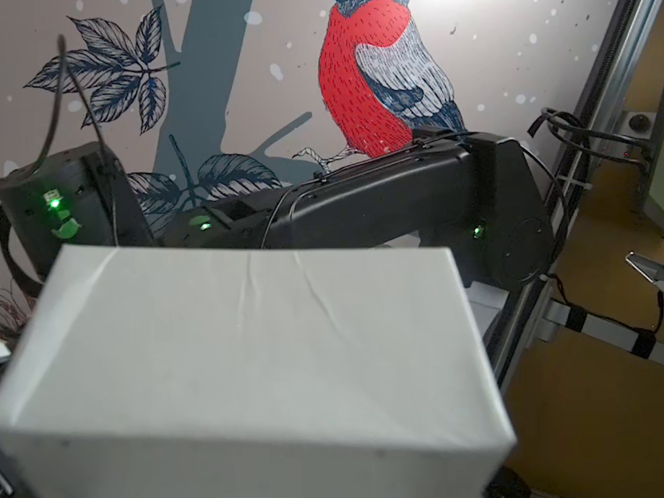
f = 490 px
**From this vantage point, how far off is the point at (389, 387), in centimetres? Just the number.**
7.2

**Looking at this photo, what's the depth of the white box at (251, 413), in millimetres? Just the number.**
67

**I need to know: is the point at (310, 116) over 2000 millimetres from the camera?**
No.

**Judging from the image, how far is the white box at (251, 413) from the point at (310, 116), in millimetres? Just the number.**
670

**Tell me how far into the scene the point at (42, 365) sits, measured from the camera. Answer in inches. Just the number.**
2.6

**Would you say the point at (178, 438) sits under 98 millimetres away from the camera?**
Yes.

